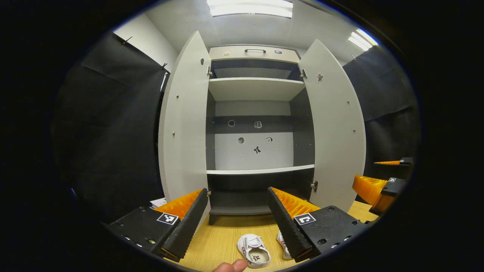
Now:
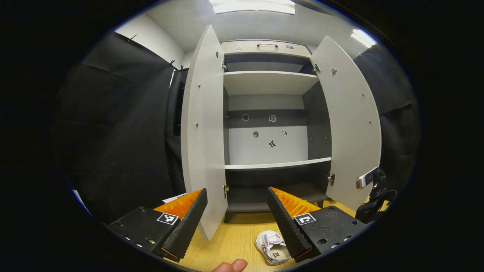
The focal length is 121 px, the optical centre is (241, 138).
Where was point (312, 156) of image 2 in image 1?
[297, 163]
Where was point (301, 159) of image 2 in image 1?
[286, 165]
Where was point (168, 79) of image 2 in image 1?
[159, 83]
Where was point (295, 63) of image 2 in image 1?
[282, 68]
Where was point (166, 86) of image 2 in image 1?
[157, 89]
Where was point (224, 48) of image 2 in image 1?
[212, 54]
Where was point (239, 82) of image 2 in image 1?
[226, 89]
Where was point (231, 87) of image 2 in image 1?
[218, 93]
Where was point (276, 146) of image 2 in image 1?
[261, 152]
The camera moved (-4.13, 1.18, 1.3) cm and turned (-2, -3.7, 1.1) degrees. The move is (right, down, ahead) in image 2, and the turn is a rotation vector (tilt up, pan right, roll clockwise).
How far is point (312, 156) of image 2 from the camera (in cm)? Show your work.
In image 1: (297, 163)
Lens distortion: too large to triangulate
Depth ≈ 60.8 cm
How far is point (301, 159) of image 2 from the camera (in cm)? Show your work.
In image 1: (286, 165)
Lens distortion: too large to triangulate
Depth ≈ 67.7 cm
